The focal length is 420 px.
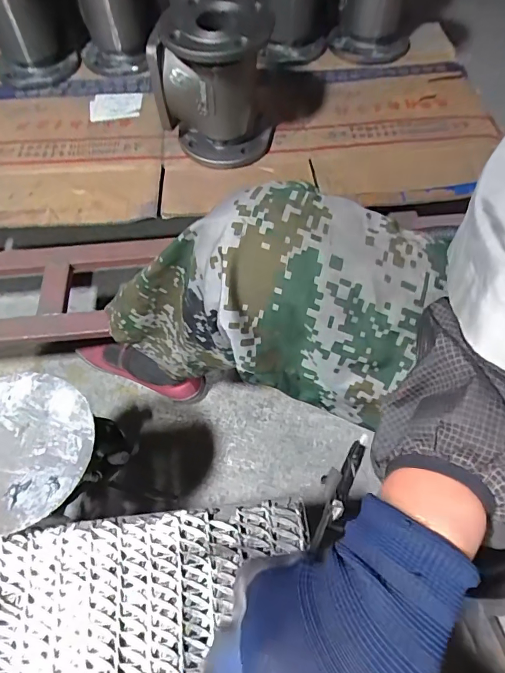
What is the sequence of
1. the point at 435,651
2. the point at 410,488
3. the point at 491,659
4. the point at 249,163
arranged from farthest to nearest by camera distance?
the point at 249,163
the point at 491,659
the point at 410,488
the point at 435,651

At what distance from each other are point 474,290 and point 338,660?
20.7cm

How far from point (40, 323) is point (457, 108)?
851 millimetres

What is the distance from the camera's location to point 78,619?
1.288 feet

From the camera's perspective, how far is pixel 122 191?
0.751m

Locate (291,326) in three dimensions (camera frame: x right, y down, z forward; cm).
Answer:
(3.0, -0.8, 32.9)

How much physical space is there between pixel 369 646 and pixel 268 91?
872mm

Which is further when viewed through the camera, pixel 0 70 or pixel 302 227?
pixel 0 70

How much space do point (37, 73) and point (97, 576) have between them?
0.942 m

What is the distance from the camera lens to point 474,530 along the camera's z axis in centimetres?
20.4

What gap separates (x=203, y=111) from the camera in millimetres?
735

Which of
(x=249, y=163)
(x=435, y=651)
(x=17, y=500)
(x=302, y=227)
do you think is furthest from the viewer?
(x=249, y=163)

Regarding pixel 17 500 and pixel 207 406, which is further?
pixel 207 406

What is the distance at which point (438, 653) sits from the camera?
17.8 cm

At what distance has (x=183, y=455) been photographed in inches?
26.30

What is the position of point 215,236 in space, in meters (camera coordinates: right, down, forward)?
(-0.028, -0.074, 0.317)

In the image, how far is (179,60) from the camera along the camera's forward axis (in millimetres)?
650

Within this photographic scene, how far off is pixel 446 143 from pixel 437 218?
0.672 ft

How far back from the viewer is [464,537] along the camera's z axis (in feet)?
0.665

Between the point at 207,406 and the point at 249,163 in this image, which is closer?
the point at 207,406

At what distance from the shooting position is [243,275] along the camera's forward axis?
1.011 ft

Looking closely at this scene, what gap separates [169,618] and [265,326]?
29.6 centimetres

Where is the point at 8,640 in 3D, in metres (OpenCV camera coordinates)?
(-0.227, 0.284, 0.384)
